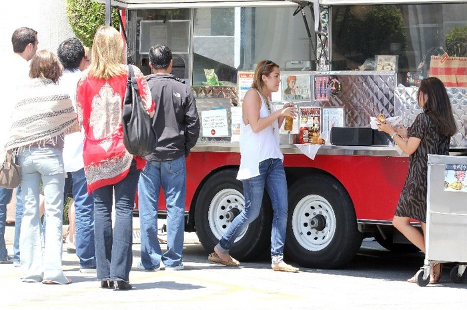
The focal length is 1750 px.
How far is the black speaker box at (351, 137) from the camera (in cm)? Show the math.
Edges: (330, 136), (373, 137)
True size ≈ 38.3 cm
Apparent size = √((373 − 330)² + (137 − 136)²) = 43 px
Depth = focal length × true size / apparent size = 1750 × 38.3 / 43 = 1558.7 cm
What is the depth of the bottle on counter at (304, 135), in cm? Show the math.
Edges: (304, 126), (304, 143)
True size ≈ 15.9 cm
Apparent size = 143 − 126 = 17 px
Depth = focal length × true size / apparent size = 1750 × 15.9 / 17 = 1636.8 cm
